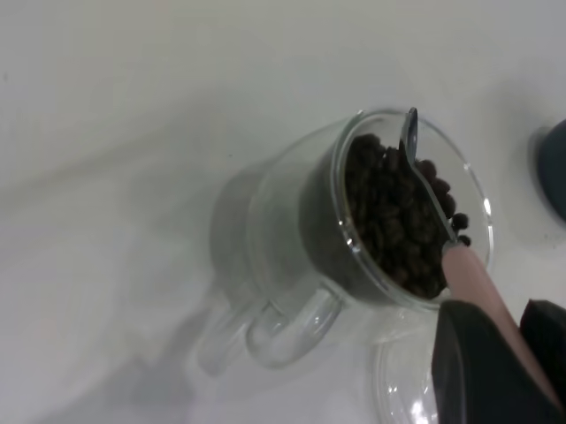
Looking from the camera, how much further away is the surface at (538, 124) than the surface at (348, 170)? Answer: around 0.248 meters
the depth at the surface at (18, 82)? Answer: around 0.228 meters
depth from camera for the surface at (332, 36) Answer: around 0.347 meters
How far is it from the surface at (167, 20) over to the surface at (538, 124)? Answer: around 0.320 meters
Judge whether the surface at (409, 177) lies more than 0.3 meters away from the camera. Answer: no
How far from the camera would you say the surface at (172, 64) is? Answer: around 0.273 meters
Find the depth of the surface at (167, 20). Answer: around 0.280 meters
